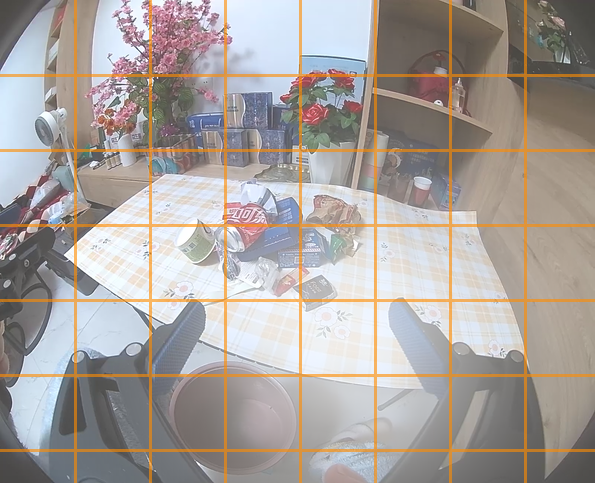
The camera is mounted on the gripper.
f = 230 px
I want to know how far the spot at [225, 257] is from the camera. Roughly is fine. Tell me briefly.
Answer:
Approximately 41 cm.
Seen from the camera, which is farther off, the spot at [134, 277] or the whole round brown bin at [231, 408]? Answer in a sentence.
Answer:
It would be the whole round brown bin at [231, 408].
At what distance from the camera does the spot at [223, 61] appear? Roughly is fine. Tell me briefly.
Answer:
Estimated at 84 cm.
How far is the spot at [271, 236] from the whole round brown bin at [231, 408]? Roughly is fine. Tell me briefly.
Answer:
About 53 cm.
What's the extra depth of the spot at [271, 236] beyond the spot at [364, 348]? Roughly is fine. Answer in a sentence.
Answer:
It's 9 cm deeper.
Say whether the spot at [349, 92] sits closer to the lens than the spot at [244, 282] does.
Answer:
No.
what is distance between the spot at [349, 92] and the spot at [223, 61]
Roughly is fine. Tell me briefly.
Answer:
About 73 cm, straight-line.
